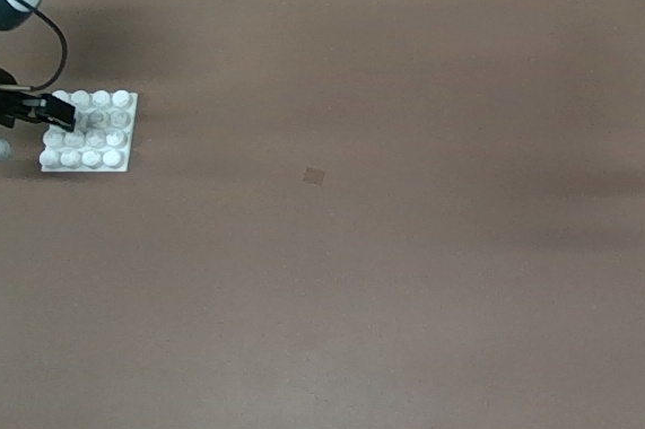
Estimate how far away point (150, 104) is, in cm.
114.8
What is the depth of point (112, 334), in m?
1.03
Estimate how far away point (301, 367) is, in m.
1.02
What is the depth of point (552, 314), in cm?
104.4
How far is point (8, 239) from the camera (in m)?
1.08
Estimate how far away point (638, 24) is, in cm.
119.4
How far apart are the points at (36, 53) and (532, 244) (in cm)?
83.8
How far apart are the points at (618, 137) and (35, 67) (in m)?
0.92
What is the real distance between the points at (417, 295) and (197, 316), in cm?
31.4
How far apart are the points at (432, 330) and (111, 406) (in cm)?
45.0
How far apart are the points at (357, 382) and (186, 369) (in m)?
0.24
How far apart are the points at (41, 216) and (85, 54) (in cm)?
26.8
